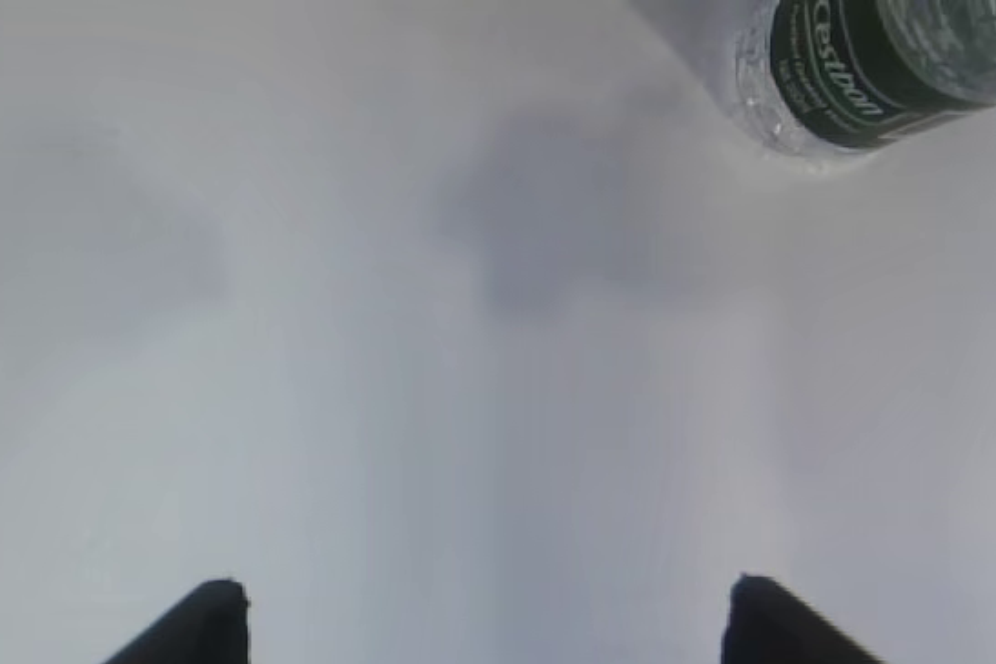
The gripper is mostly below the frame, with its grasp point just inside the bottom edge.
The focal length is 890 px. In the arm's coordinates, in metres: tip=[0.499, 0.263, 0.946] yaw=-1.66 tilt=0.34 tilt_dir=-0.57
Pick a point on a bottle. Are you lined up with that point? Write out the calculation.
Bottle: pixel (840, 77)
Where the gripper would land: (397, 473)
Error right in the image ~ 0.109 m
Error up in the image ~ 0.109 m
Image right, in the arm's axes = (cos(yaw), sin(yaw)) = (cos(-1.66), sin(-1.66)) = (-0.089, -0.996)
Image up, in the arm's axes = (-sin(yaw), cos(yaw)) = (0.996, -0.089)
Move = error right * image right + error up * image up = 0.109 * (-0.089, -0.996) + 0.109 * (0.996, -0.089) = (0.099, -0.118) m
Goal = tip + move = (0.499, 0.263) + (0.099, -0.118) = (0.598, 0.145) m
Distance to move = sqrt(0.099**2 + (-0.118)**2) = 0.154 m
Lined up (within 0.02 m)? 0.154 >= 0.02, so no
